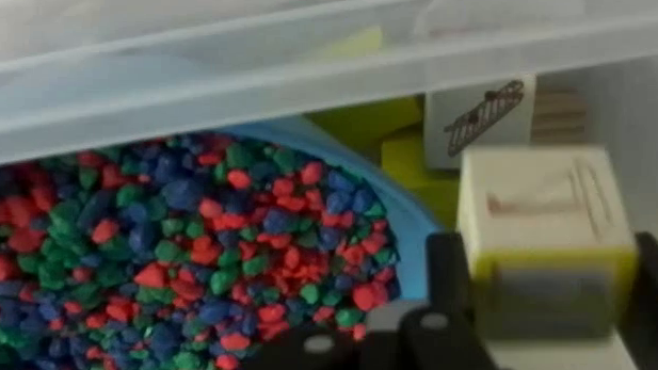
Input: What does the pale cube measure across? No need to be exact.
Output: about 3 cm
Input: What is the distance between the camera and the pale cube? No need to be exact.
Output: about 16 cm
